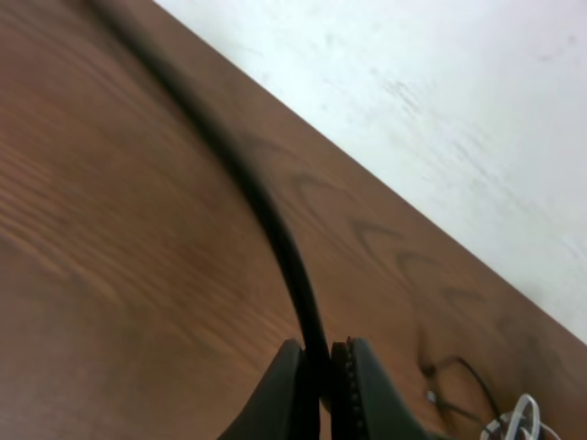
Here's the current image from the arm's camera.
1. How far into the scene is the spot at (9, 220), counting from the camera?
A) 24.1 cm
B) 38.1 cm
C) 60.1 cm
B) 38.1 cm
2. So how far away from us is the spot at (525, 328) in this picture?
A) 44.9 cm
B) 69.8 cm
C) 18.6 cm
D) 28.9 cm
B) 69.8 cm
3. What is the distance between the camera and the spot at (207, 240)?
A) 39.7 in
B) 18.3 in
B) 18.3 in
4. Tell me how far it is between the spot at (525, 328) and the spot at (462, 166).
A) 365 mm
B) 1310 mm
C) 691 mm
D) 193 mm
A) 365 mm
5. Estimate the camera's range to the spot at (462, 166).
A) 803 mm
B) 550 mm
B) 550 mm
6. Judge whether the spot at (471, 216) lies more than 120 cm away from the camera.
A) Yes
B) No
B) No
